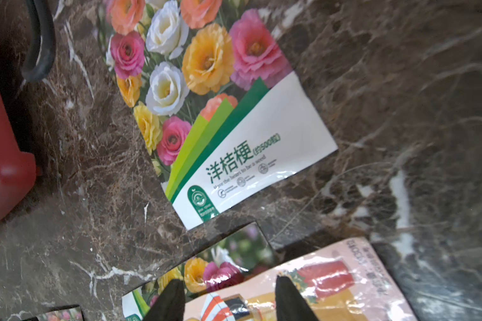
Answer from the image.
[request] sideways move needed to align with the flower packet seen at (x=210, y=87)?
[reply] Left by 1.3 centimeters.
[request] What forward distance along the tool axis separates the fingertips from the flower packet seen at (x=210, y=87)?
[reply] 8.1 centimeters.
